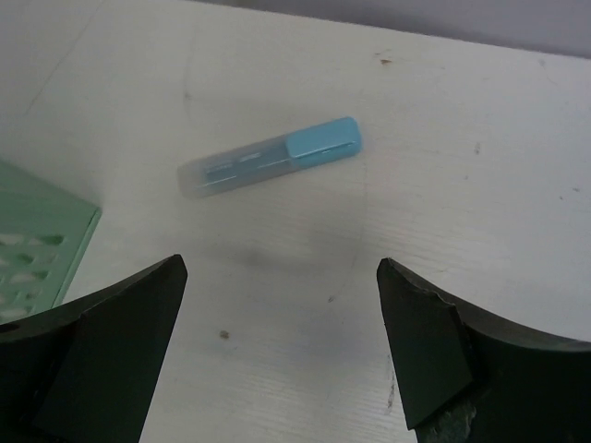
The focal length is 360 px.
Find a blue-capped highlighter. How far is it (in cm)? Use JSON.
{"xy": [272, 157], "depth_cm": 22.8}
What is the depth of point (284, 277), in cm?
23.4
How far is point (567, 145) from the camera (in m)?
0.221
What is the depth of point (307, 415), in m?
0.229
